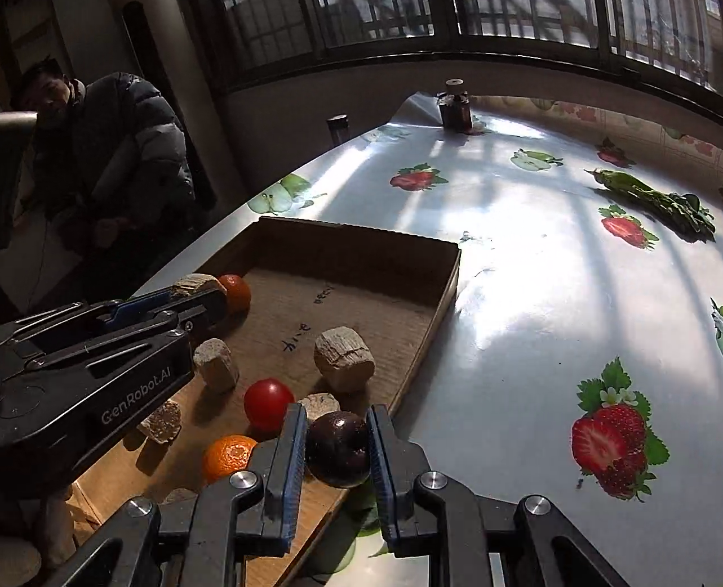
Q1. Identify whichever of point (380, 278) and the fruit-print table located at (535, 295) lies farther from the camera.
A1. Point (380, 278) is farther.

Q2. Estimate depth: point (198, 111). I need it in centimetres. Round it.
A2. Around 152 centimetres.

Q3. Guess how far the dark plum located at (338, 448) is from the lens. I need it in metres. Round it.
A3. Looks like 0.10 metres.

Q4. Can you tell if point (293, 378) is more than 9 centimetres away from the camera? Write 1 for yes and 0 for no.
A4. 1

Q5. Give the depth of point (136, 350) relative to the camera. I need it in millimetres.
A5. Somewhere near 103 millimetres.

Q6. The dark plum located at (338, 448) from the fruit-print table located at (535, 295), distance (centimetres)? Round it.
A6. I get 21 centimetres.

